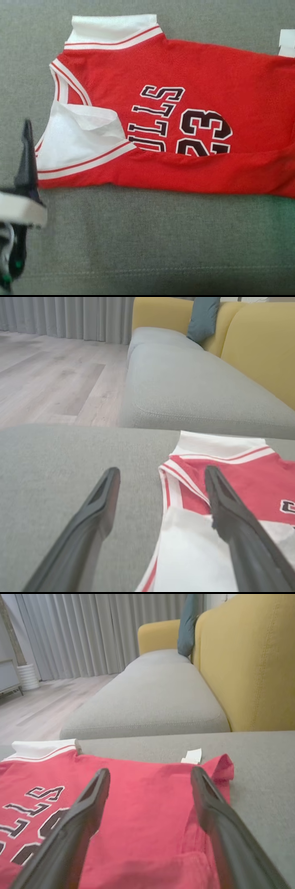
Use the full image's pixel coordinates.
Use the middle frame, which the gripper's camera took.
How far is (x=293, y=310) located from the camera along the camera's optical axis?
853mm

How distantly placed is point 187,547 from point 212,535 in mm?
29

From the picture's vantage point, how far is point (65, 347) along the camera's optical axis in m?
2.77

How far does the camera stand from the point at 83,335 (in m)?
3.42

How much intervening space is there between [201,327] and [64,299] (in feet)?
7.97

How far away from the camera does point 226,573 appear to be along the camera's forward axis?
6.75 inches

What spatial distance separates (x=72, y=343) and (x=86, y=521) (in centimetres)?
346.9

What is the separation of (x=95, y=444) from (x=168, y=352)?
0.98m

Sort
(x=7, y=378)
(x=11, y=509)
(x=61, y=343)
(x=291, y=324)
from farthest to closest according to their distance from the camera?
(x=61, y=343) → (x=7, y=378) → (x=291, y=324) → (x=11, y=509)

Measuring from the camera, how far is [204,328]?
65.79 inches

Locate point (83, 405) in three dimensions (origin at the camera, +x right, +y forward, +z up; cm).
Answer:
(-38.4, 136.6, 23.6)

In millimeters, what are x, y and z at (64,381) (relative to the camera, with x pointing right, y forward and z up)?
(-628, 1713, 478)

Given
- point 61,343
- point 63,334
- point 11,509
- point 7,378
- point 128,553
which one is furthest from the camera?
point 63,334

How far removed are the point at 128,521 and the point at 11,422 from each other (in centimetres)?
111.5

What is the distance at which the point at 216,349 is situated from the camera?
1.57 meters

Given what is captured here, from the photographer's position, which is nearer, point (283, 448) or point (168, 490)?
point (168, 490)

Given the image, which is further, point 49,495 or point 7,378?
point 7,378

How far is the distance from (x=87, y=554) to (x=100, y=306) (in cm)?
381.2

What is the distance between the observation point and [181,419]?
0.57m

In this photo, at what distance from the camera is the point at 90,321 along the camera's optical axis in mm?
3324

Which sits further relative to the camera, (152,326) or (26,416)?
(152,326)

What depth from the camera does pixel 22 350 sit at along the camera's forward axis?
242.4 cm

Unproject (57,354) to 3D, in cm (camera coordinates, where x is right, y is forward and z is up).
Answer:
(-95.1, 241.6, 95.5)
